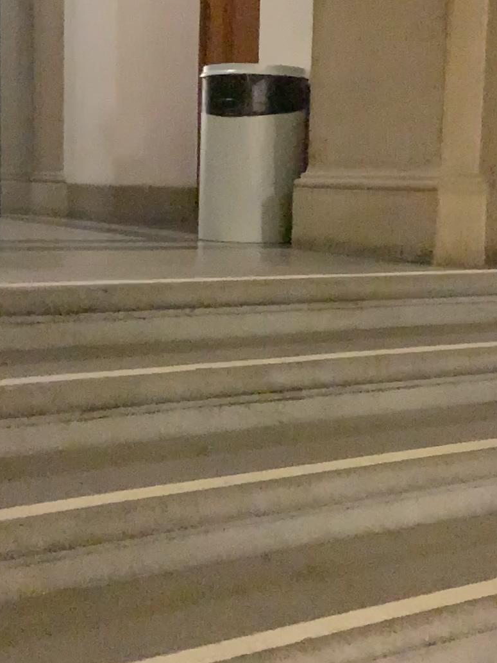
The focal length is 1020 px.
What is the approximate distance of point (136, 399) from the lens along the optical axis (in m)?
2.19

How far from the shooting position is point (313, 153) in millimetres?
3799

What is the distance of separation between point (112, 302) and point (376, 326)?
716 millimetres

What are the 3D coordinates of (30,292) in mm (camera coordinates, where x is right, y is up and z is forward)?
(-505, 89, 2363)

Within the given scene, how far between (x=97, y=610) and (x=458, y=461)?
86cm

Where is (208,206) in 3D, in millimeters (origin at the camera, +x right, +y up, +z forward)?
(-171, 534, 4346)

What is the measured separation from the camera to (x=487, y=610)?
6.08ft

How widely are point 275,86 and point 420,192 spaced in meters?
1.08

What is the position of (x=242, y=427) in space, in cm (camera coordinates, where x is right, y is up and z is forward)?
(-1, -20, 219)

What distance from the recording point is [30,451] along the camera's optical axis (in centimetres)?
191

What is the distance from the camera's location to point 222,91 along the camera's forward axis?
4.25 m

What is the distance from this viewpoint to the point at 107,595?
5.80 ft

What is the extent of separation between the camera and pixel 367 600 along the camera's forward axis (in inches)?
69.8

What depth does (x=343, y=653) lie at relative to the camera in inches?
67.0

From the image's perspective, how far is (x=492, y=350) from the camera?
2.72 metres
